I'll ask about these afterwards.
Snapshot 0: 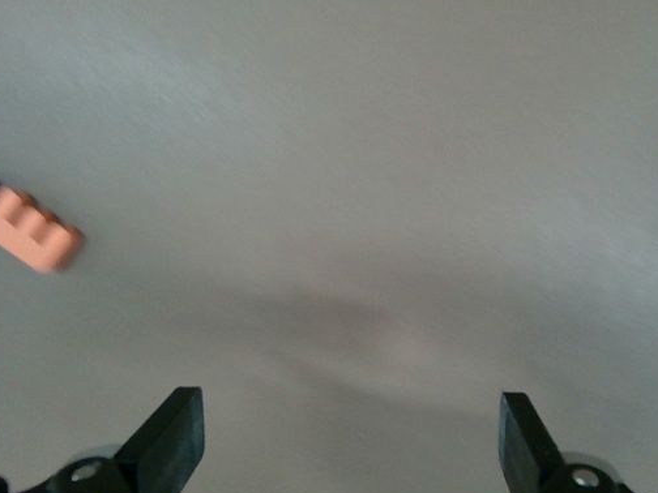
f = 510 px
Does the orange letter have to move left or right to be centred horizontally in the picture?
right
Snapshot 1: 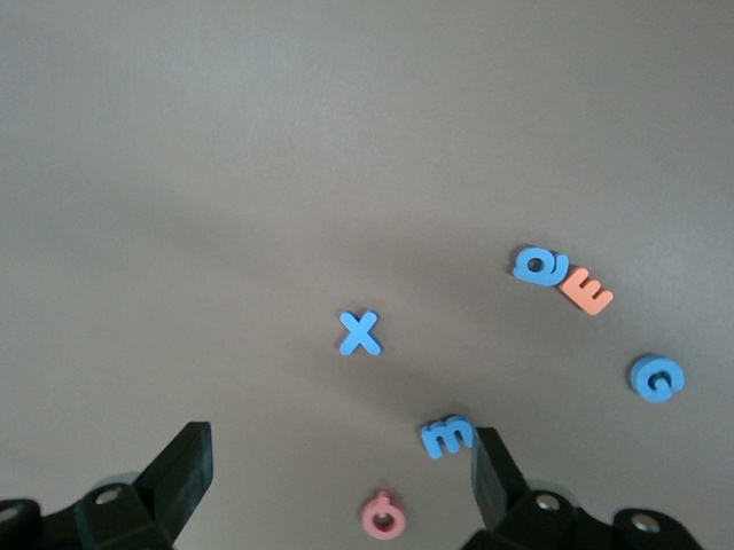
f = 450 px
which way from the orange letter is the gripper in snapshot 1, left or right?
left
